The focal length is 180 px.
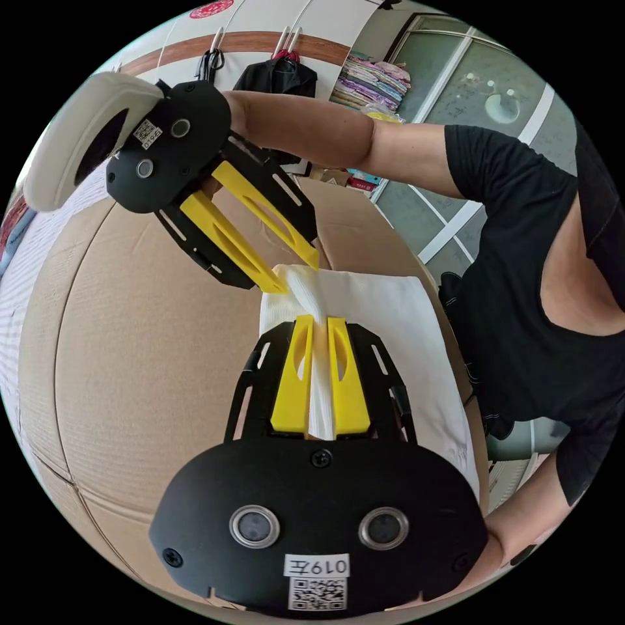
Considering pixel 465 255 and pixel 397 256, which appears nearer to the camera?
pixel 397 256

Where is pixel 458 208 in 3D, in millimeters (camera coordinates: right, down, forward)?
(1483, -1131, 1358)

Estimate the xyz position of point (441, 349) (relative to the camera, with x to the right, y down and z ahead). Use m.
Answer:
(0.226, 0.057, 0.283)

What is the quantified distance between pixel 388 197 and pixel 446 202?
91.3cm

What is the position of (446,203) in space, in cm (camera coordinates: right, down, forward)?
(144.6, -125.3, 147.3)

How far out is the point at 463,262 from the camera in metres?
1.452

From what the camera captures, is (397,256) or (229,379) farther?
(397,256)

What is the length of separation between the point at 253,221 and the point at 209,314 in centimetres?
22.4

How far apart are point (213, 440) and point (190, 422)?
0.113ft

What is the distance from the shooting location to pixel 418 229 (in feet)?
6.074

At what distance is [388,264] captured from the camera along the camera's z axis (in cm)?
39.1

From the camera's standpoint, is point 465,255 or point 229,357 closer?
point 229,357

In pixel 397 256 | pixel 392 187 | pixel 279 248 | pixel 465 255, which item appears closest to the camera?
pixel 279 248

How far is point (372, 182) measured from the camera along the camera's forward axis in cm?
214.7

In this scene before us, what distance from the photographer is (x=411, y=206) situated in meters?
1.888

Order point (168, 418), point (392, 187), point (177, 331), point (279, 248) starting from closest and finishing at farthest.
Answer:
point (168, 418), point (177, 331), point (279, 248), point (392, 187)

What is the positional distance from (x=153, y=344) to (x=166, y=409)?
0.281 ft

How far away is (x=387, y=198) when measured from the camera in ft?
7.218

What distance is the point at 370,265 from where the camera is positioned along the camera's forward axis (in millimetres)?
366

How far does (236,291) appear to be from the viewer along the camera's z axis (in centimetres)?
25.3

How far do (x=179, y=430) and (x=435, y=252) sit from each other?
2.299 meters

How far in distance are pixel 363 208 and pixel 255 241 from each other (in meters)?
0.388

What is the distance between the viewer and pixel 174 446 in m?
0.140
